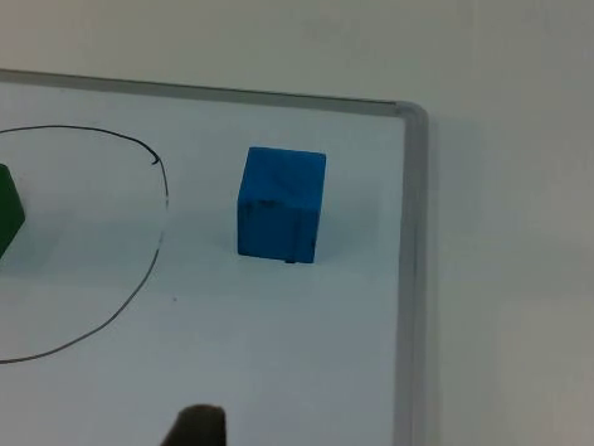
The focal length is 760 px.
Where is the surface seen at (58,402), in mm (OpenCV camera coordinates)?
(-132, 99, 416)

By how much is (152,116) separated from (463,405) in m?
0.314

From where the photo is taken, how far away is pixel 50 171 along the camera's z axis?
541 millimetres

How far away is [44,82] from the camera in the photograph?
0.609 m

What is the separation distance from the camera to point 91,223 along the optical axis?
1.666ft

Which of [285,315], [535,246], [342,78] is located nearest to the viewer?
[285,315]

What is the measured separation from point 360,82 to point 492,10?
0.162m

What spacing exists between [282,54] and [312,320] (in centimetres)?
27.8

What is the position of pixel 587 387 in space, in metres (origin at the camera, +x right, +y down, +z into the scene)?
(0.162, 0.092, 0.438)

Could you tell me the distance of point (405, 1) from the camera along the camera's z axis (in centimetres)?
71.0

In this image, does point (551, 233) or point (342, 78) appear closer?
point (551, 233)

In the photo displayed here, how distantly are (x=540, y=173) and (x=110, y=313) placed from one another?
0.316 m

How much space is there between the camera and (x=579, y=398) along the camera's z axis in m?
0.433

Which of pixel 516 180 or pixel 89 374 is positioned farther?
pixel 516 180

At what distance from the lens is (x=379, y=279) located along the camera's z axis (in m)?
0.483

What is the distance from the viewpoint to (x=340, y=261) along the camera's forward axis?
1.612ft

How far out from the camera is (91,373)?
16.88 inches

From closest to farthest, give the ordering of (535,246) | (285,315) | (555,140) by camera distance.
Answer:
(285,315), (535,246), (555,140)

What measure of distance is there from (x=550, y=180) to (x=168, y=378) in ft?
0.995

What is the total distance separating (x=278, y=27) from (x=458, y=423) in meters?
0.396

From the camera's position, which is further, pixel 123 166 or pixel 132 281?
pixel 123 166

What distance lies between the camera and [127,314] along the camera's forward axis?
45.8 cm

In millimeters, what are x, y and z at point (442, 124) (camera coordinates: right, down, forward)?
(110, -75, 593)
